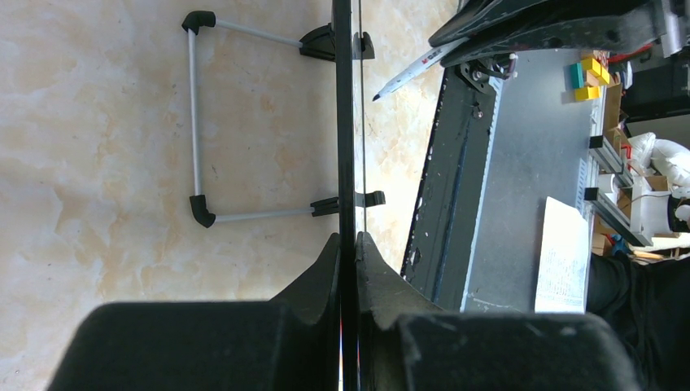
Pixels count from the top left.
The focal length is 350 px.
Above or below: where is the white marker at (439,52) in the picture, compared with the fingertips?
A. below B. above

B.

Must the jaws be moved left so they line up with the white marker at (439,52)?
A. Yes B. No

B.

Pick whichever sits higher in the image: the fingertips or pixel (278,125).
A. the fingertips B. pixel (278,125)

B.

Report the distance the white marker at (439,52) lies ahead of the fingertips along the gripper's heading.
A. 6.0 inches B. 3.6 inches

A.

